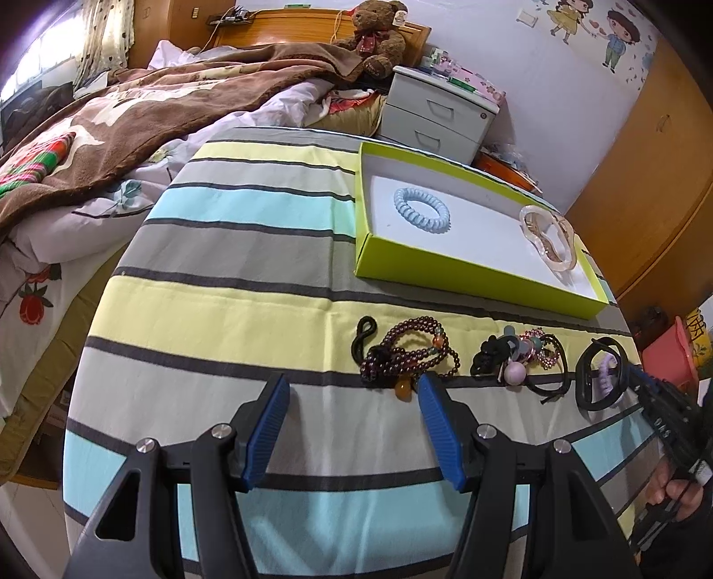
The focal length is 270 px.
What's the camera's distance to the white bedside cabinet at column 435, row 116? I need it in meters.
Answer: about 0.777 metres
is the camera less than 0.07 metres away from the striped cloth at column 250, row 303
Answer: no
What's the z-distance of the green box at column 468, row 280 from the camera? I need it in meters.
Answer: about 0.171 metres
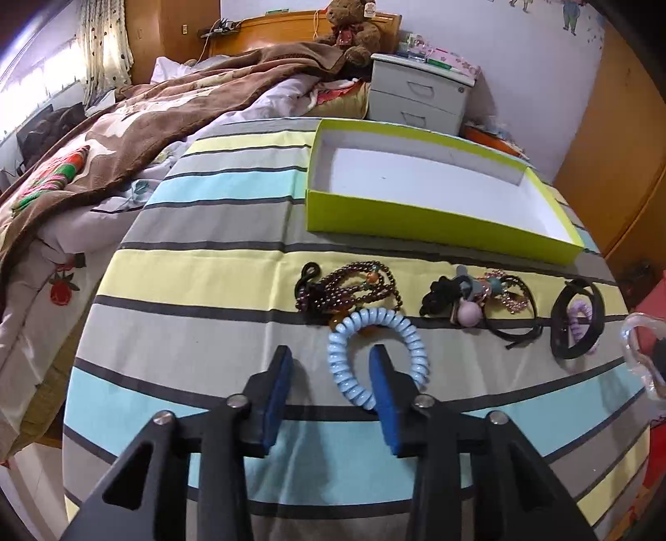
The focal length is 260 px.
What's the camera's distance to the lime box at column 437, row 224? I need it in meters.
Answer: about 0.161 metres
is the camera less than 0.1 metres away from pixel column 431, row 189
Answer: no
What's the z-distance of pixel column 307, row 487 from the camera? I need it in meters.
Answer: about 0.091 metres
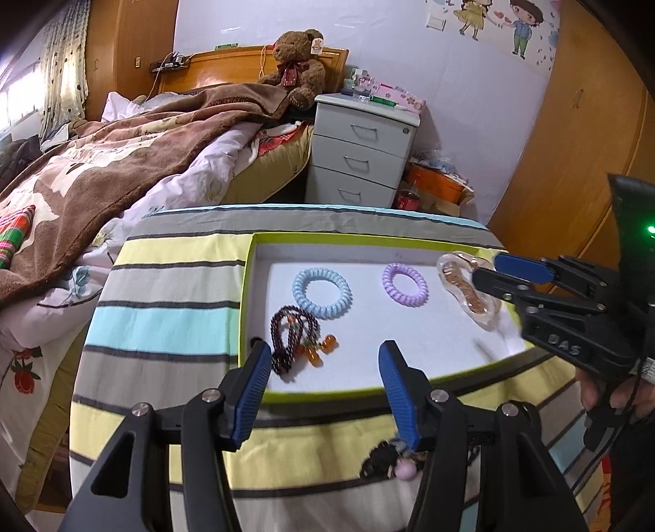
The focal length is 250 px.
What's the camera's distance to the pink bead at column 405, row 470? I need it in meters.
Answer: about 0.127 metres
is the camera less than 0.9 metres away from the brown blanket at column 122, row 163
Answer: yes
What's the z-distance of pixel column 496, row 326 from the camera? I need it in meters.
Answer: about 0.240 metres
